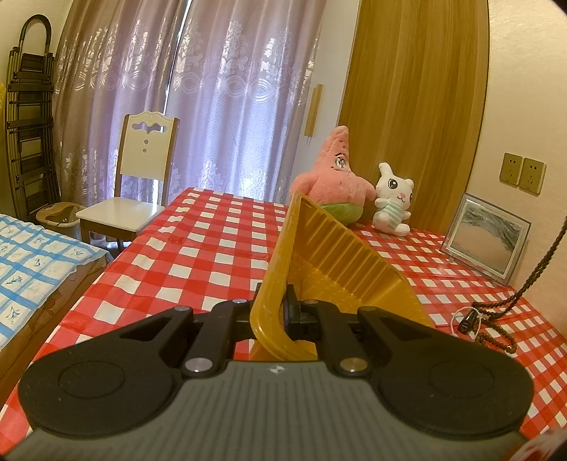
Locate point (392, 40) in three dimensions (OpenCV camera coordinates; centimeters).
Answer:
(32.6, -52.2, 56.3)

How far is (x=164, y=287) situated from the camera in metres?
0.29

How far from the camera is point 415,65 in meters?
0.59

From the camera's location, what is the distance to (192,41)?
4.045 feet

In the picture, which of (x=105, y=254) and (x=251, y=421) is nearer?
(x=251, y=421)

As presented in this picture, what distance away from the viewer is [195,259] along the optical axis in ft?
1.22

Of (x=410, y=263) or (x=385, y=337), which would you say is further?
(x=410, y=263)

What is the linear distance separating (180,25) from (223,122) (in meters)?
0.71

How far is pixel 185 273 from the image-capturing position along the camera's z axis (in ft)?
1.09

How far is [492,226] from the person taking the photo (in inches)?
19.80

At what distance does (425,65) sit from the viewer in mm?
588

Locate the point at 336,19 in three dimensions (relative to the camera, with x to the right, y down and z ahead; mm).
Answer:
(239, -833, 815)

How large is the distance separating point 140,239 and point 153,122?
48.84 inches

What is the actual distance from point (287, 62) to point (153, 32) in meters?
0.87

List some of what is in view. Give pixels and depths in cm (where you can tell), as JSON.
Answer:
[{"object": "white chair", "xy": [121, 213], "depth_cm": 121.9}, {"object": "red-and-white checked table", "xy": [198, 255], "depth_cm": 38.4}, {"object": "yellow ribbed plastic tray", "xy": [333, 262], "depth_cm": 34.2}, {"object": "pink star plush", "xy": [337, 177], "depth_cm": 59.3}, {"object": "blue checked bed", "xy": [32, 258]}, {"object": "white bunny plush", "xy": [391, 203], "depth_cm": 63.6}]

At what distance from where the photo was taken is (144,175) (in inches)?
54.98

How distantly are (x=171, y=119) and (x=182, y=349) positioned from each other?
1515 millimetres

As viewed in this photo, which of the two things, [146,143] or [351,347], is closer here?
[351,347]
